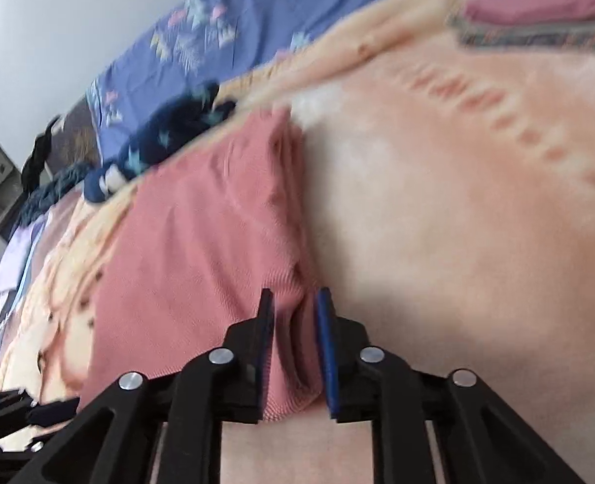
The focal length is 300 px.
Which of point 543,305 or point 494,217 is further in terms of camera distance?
point 494,217

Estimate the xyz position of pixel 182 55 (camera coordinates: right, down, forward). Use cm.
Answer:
(-44.1, -69.4, 89.7)

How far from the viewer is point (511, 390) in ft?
0.254

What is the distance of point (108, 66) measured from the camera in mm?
945

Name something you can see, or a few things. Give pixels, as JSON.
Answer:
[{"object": "garment", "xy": [204, 245]}]

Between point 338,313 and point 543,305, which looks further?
point 338,313

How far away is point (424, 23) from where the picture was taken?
0.404 meters

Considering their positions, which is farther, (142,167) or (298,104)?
(142,167)

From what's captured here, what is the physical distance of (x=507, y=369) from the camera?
0.272 feet

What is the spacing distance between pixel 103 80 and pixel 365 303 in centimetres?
142.8

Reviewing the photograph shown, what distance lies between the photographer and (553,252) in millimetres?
88

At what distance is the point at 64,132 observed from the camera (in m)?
1.075

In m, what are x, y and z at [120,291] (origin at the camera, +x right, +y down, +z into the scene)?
(-0.134, 0.040, 0.194)

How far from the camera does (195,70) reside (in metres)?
0.913

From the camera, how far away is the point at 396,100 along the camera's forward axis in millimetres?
210

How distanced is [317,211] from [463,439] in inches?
5.84

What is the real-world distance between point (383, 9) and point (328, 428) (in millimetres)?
657

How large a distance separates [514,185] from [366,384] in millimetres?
111
